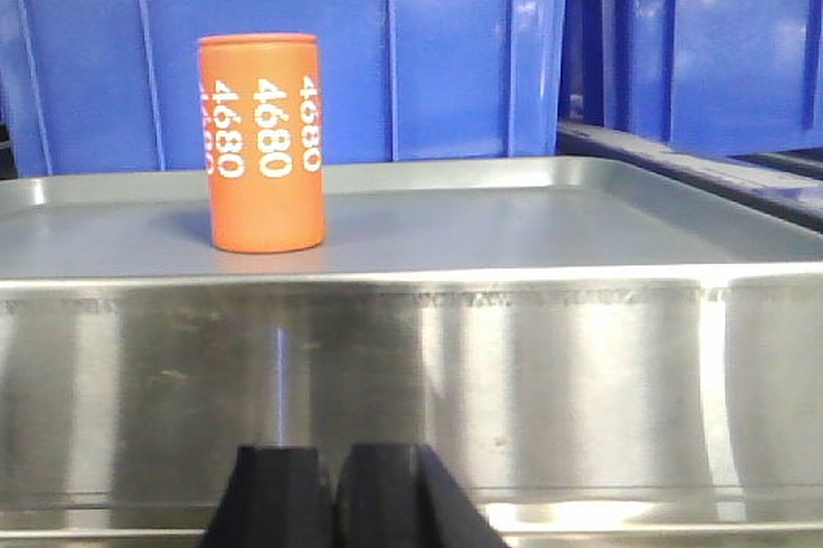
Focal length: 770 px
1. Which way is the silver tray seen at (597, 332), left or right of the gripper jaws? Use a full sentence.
In this image, the silver tray seen at (597, 332) sits on the gripper's right.
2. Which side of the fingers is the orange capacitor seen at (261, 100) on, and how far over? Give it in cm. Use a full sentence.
The sideways correction needed to align the end effector with the orange capacitor seen at (261, 100) is 2.1 cm left.
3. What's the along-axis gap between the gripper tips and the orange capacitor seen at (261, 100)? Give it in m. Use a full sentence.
Along the gripper's pointing direction, the orange capacitor seen at (261, 100) lies ahead of the fingertips by 0.182 m.
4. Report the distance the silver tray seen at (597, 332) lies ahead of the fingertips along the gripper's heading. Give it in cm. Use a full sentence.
The remaining forward travel before the fingers are even with the silver tray seen at (597, 332) is 7.4 cm.
